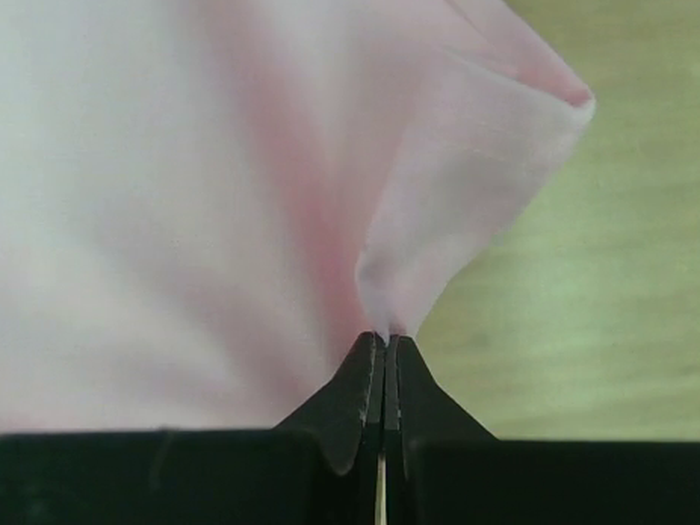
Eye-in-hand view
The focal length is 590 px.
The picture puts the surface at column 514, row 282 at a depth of 8 inches.
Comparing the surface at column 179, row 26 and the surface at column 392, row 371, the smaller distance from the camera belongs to the surface at column 392, row 371.
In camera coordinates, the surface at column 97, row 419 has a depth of 9 inches.
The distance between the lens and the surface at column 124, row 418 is 9 inches.
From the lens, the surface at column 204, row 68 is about 8 inches away.
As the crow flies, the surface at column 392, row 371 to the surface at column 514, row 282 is 4 inches.
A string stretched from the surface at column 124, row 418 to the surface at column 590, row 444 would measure 8 inches.
